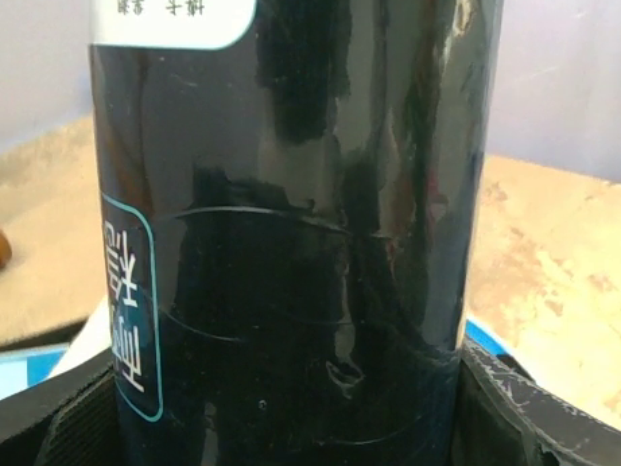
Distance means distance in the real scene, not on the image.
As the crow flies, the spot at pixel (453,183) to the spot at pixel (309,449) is 44 mm.
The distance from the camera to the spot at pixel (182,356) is 84 mm.
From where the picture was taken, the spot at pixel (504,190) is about 639 mm away.
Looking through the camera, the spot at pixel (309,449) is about 84 mm away.
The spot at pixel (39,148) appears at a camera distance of 678 mm.
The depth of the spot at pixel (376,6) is 69 mm.
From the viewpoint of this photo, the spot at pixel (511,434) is 93 mm away.
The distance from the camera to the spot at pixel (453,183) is 83 mm.
